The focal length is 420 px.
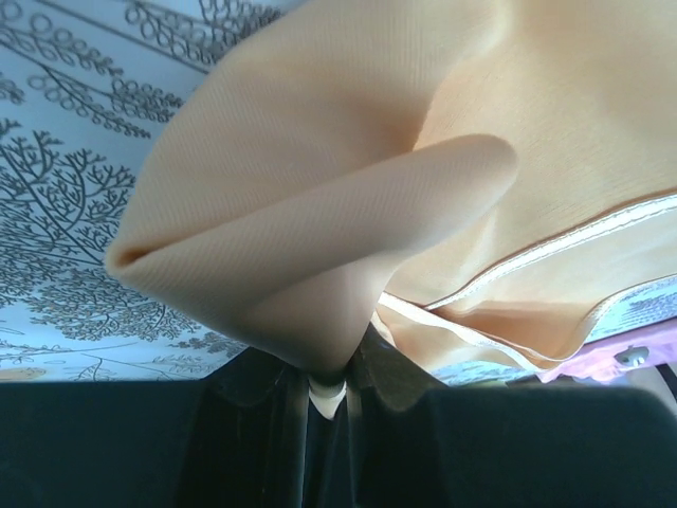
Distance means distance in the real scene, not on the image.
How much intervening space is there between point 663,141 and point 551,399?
0.11m

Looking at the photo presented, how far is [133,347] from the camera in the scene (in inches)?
6.63

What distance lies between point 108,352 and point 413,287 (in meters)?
0.13

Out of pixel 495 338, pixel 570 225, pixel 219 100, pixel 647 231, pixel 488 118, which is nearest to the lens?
pixel 219 100

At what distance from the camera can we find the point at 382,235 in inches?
2.84

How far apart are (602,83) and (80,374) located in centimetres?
21.6

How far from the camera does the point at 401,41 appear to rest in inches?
2.53

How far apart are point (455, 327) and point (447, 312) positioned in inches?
0.53

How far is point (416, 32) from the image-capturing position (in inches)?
2.50

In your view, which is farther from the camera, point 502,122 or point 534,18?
point 502,122

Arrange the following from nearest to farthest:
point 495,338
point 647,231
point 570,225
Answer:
point 570,225
point 647,231
point 495,338

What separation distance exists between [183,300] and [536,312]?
20.7 centimetres

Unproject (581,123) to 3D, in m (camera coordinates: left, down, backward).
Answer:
(-0.058, -0.031, -0.095)

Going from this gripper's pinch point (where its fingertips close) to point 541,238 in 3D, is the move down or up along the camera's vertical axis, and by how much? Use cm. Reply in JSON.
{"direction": "up", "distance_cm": 2.5}

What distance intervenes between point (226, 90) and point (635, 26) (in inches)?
2.86

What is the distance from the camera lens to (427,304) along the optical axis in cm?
18.2

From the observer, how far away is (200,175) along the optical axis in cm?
7.0

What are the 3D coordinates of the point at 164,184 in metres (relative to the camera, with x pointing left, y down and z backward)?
(0.028, -0.013, -0.071)

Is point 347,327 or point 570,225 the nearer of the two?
point 347,327

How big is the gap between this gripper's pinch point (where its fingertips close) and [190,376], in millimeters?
115

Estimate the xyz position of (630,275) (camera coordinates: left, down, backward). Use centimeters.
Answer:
(-15.2, 0.9, -20.8)

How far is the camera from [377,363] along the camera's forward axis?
0.284ft

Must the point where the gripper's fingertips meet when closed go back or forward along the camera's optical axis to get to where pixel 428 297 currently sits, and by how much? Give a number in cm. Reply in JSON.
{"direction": "forward", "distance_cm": 2.6}

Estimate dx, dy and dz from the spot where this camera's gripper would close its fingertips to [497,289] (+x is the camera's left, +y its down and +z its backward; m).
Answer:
(-0.076, -0.004, -0.036)

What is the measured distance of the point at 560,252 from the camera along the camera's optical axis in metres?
0.16

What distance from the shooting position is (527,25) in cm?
6.9

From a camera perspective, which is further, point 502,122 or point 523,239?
point 523,239
